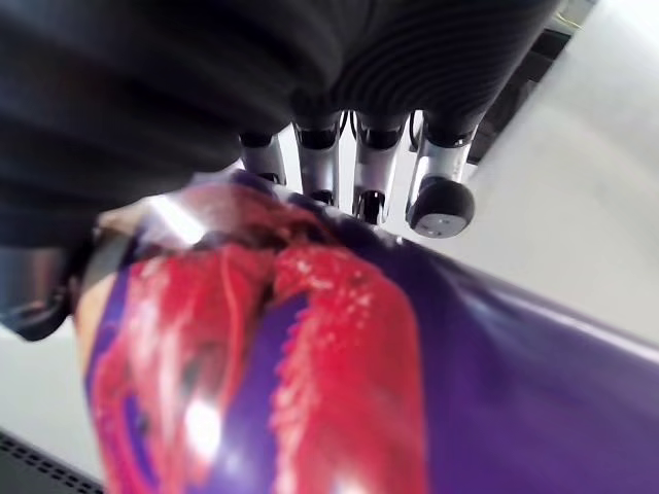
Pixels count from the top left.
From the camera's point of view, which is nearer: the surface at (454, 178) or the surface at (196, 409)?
The surface at (196, 409)
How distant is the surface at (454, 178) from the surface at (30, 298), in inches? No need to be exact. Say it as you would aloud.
Five inches
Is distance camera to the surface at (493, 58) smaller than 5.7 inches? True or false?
True
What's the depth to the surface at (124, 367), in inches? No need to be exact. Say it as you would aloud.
Three inches
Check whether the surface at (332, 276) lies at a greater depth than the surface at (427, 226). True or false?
False
